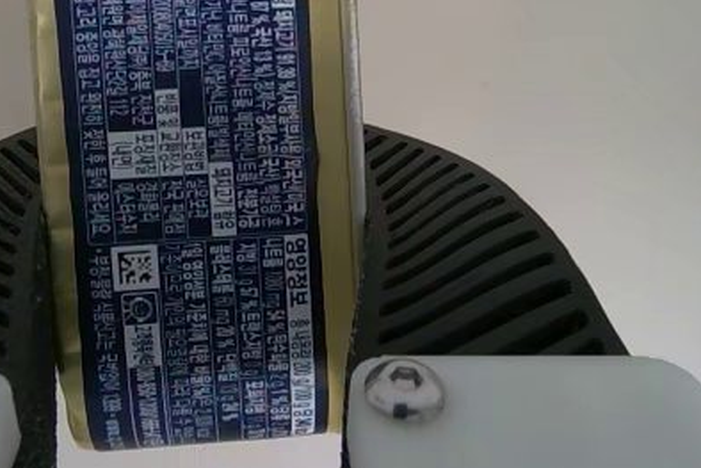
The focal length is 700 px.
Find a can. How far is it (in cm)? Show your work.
Location: (196, 54)
Edge pixels: (42, 178), (361, 155)
Span in the image = √((361 − 42)² + (178 − 155)²) = 320 px
Actual span ≈ 4.4 cm
Depth = focal length × actual span / span in the image = 700 × 4.4 / 320 = 9.6 cm
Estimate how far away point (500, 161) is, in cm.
21.7
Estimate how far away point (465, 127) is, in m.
0.21
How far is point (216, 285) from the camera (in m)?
0.10
